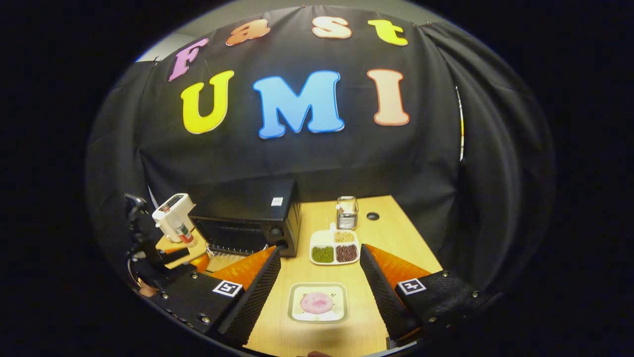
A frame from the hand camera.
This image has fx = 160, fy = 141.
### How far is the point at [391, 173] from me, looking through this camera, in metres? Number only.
0.631

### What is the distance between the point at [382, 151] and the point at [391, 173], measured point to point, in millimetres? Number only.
120

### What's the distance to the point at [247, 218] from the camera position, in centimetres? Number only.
36.5

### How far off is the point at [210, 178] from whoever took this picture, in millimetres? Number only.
600

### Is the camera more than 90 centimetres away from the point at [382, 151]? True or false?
False

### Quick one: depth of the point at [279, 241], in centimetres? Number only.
40.6

